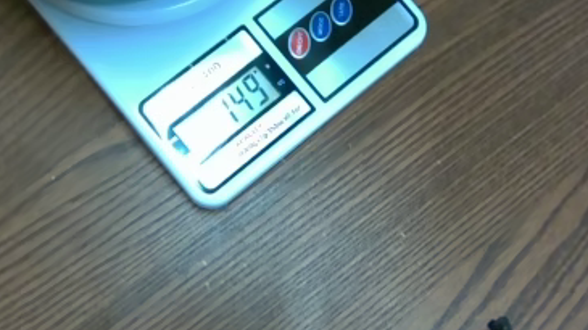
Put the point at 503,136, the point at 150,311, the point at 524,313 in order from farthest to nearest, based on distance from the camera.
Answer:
the point at 503,136 > the point at 524,313 > the point at 150,311

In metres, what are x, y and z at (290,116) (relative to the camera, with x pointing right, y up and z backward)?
(-0.002, 0.023, -0.257)

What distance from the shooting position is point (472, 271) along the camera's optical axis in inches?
10.44

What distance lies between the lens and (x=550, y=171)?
28.3cm

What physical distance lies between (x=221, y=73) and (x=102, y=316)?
0.130 m

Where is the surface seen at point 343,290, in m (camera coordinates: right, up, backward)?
(0.023, -0.060, -0.255)

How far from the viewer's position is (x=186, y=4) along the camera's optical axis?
0.789 ft

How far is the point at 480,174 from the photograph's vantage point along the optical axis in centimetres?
27.8

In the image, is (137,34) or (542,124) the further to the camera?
(542,124)

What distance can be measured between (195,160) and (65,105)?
3.13 inches

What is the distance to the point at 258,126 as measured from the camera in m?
0.253

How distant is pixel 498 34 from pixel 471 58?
0.022 meters

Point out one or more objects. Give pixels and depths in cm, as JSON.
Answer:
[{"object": "scale", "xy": [274, 90], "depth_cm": 25.8}]

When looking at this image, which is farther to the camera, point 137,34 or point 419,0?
point 419,0

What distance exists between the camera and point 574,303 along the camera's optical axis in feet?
0.877

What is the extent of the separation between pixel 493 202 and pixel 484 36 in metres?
0.092

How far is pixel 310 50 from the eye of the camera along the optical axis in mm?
265

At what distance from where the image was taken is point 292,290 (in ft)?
0.826
